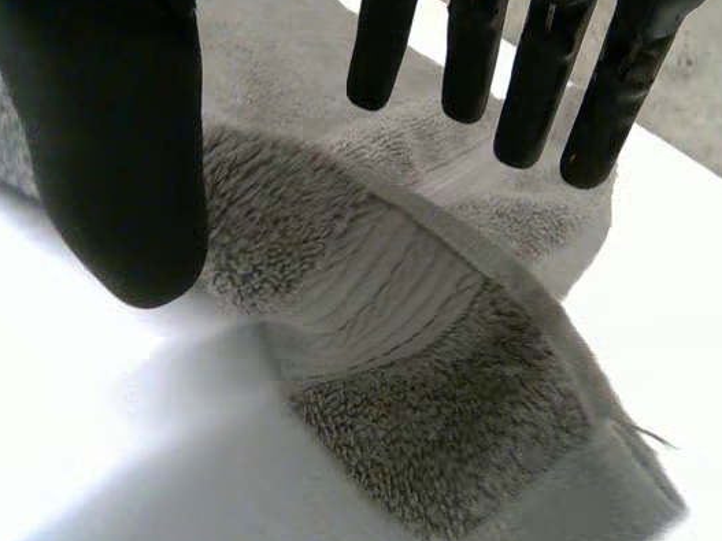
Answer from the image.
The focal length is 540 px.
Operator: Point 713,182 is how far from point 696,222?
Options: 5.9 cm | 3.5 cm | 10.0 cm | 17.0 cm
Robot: 10.0 cm
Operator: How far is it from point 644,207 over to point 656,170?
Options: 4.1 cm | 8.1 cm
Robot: 8.1 cm
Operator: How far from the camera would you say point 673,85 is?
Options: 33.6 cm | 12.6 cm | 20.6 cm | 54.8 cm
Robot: 54.8 cm
